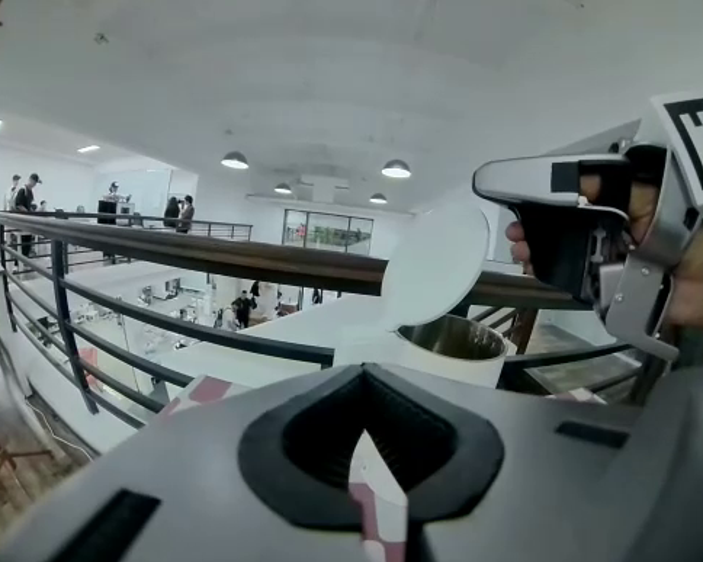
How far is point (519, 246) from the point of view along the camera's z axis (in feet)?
0.48

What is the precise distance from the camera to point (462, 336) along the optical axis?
0.26 m

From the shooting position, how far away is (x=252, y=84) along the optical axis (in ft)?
8.32

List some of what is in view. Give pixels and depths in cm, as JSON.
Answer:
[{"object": "kettle", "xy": [458, 347], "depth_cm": 26.1}]

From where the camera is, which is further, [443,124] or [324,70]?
[443,124]

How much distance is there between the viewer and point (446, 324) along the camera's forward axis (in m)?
0.27

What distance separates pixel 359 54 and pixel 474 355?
3.49m

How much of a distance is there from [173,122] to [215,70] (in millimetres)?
1475

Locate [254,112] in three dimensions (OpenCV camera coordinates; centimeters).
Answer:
(-184.8, -310.7, 320.7)

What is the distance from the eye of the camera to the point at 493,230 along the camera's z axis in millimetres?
2838

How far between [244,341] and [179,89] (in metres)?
4.52

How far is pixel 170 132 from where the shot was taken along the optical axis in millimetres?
2921

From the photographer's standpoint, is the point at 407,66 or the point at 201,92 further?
the point at 201,92

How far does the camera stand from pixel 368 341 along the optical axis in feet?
0.63

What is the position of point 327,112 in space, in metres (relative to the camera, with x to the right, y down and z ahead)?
(-0.443, -2.963, 3.196)

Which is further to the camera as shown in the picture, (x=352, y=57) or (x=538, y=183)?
(x=352, y=57)

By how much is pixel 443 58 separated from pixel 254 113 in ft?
11.05

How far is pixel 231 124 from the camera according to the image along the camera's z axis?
11.427 feet
